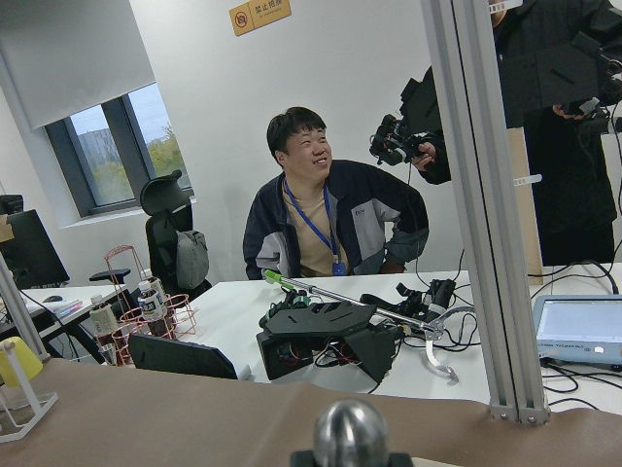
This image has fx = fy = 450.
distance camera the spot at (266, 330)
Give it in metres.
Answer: Approximately 0.998 metres
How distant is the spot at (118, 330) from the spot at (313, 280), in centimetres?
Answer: Approximately 62.6 centimetres
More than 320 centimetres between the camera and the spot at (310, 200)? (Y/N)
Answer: N
